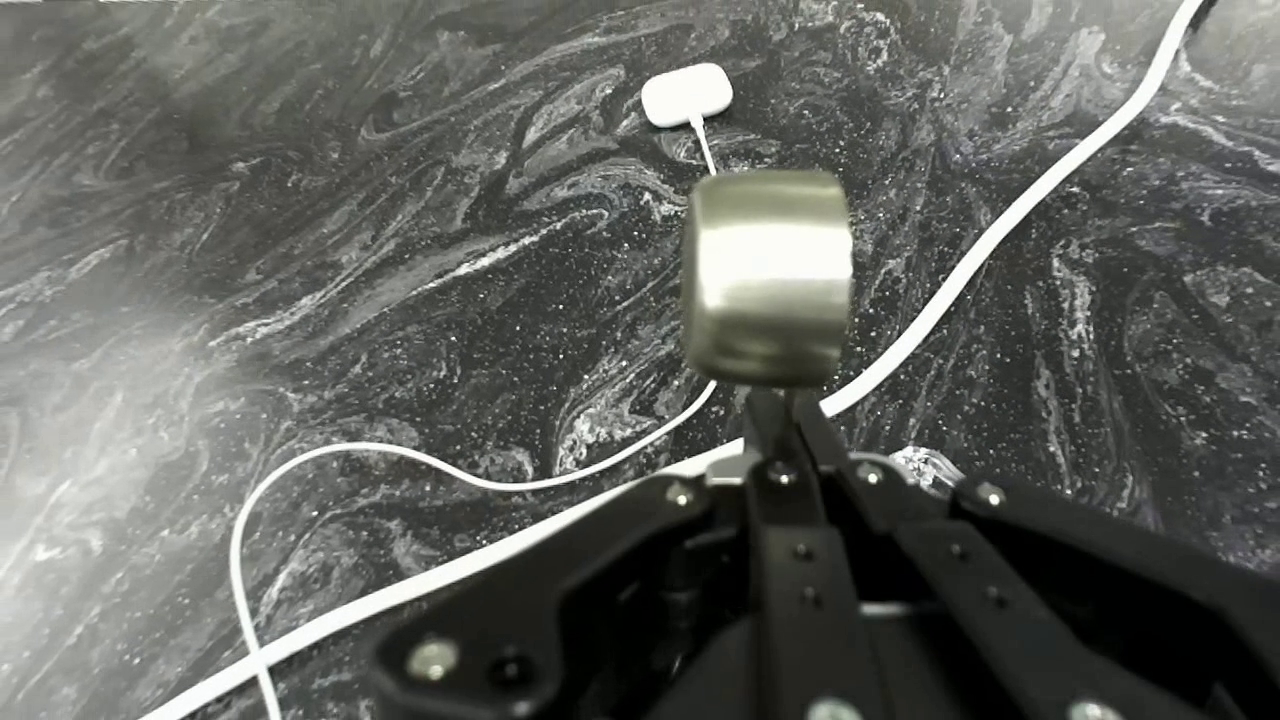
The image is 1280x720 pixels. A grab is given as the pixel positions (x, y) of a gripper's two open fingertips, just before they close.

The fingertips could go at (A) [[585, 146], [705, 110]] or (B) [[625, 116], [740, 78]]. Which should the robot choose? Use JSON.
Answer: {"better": "B", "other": "finger_hits_object"}

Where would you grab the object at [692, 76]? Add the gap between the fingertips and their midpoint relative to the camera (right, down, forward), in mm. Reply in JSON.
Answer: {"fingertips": [[638, 121], [739, 92]], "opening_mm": 72, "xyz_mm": [30, -175, 502]}

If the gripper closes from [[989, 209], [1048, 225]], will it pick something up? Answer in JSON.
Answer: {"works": true}

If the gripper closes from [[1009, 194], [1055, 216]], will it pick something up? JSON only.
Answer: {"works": true}

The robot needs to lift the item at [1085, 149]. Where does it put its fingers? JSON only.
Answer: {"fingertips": [[998, 201], [1050, 222]]}

